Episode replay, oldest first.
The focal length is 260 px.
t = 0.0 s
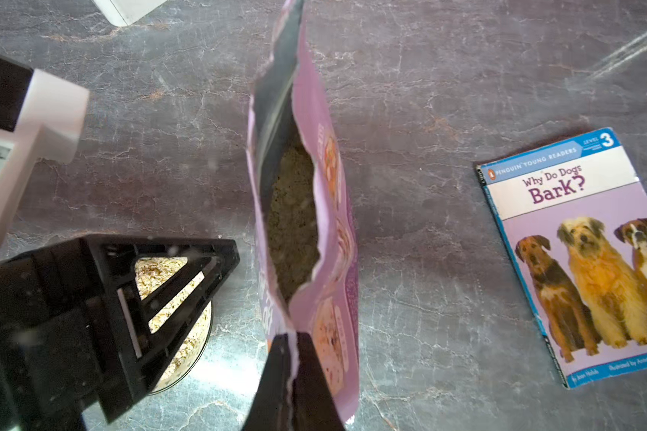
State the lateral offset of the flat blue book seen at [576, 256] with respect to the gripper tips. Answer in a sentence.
Relative to the jaws, the side-to-side position of the flat blue book seen at [576, 256] is 312 millimetres right.

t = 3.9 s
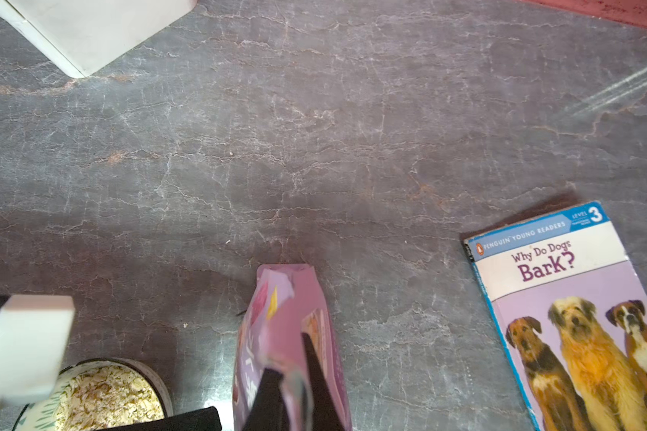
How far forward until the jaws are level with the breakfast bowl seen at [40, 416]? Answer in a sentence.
The forward distance from the fingertips along the gripper's pointing direction to the breakfast bowl seen at [40, 416] is 45 millimetres.

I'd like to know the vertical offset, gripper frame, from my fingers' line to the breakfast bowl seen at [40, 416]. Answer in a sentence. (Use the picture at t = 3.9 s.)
In the gripper frame, the vertical correction needed to align with the breakfast bowl seen at [40, 416] is 139 millimetres down.

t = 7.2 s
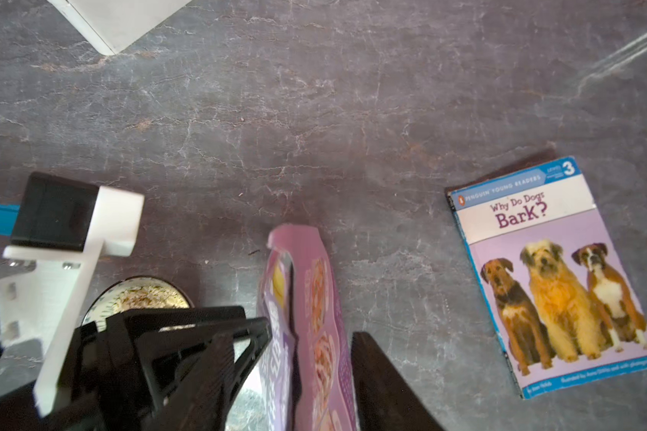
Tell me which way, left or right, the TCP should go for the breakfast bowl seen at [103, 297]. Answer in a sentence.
The side of the gripper that the breakfast bowl seen at [103, 297] is on is the left.

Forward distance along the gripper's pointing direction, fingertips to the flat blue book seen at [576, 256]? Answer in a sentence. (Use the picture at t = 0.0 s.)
The approach depth from the fingertips to the flat blue book seen at [576, 256] is about 166 millimetres.

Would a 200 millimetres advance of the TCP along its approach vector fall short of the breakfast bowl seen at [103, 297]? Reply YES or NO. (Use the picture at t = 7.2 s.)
NO

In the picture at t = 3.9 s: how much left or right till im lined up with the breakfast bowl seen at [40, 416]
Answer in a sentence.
In the left-right direction, the breakfast bowl seen at [40, 416] is displaced from the claw by 193 millimetres left.

